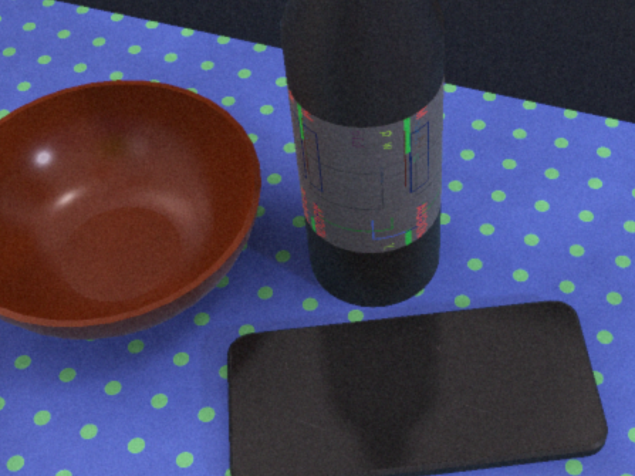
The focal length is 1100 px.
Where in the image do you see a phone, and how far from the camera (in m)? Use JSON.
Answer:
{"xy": [411, 398], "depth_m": 0.449}

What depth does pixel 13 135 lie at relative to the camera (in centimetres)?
51.5

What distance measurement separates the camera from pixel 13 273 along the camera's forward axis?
49.9 centimetres

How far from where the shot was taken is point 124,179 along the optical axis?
21.06 inches

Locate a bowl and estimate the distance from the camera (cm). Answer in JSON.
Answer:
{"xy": [98, 209], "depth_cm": 52.9}

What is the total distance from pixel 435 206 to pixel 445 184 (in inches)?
2.90

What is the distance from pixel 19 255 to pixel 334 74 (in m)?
0.200

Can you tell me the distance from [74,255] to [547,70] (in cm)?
42.7

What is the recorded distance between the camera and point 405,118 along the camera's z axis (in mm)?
399

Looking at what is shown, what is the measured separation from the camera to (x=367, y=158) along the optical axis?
411 mm

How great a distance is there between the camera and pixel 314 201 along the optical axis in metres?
0.447

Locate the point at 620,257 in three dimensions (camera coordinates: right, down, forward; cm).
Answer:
(13.9, 0.9, 49.4)

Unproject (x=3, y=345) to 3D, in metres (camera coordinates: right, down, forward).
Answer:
(-0.136, 0.047, 0.491)

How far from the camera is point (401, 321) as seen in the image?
47.2 centimetres

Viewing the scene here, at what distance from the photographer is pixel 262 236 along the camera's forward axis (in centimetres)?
51.7
